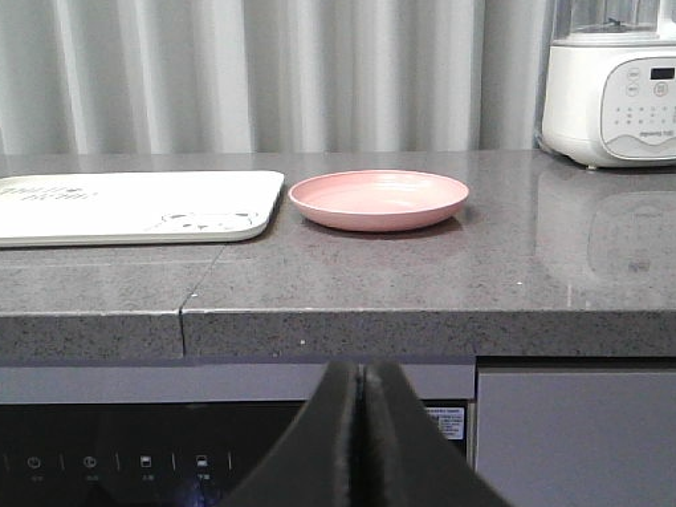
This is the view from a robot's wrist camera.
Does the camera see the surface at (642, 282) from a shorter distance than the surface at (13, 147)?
Yes.
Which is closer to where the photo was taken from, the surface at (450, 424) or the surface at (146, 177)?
surface at (450, 424)
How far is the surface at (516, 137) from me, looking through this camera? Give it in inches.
44.2
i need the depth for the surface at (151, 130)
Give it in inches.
44.2
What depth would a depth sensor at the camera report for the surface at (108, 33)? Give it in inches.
43.3
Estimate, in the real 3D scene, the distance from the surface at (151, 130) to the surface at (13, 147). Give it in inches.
9.5
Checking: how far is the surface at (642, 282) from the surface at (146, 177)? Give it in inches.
25.1
